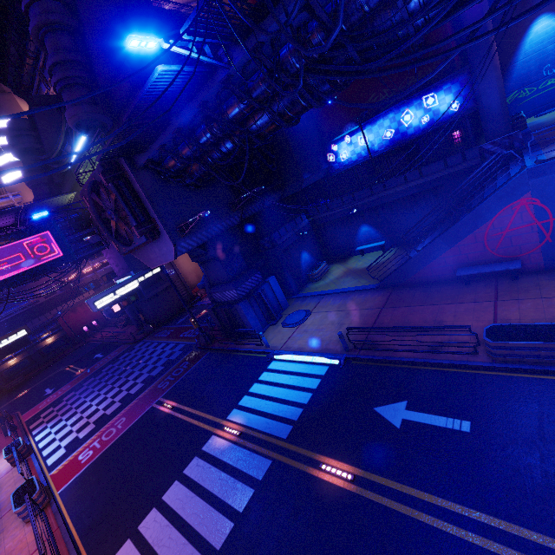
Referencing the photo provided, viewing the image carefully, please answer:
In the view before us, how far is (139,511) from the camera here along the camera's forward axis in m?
10.6

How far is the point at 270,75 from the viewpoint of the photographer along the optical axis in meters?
9.32

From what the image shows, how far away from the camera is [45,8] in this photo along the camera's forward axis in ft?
54.3

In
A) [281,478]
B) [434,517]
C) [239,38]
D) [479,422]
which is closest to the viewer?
[239,38]

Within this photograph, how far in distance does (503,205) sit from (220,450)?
1595 cm

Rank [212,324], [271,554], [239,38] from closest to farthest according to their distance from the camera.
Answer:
[239,38] < [271,554] < [212,324]

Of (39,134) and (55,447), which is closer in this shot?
(55,447)

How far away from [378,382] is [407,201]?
47.1 feet

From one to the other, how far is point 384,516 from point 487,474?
2777 millimetres

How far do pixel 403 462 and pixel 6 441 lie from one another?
97.1ft

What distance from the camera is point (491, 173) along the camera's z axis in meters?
16.8

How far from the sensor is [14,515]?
13297 millimetres

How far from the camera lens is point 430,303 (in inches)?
547

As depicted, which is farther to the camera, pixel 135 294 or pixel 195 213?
pixel 135 294

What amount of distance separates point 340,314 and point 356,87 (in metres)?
20.8

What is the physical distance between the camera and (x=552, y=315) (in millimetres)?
10062

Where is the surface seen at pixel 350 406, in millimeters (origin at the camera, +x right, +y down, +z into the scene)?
(2806, 4931, 10625)

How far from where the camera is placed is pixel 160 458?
1268 centimetres

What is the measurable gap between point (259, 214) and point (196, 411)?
615 inches

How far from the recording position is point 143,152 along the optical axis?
1327 cm

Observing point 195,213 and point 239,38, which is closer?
point 239,38

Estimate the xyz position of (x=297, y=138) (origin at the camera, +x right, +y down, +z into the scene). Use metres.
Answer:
(1.85, -12.61, 25.14)

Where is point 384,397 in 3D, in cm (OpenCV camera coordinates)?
(398, 446, 1030)
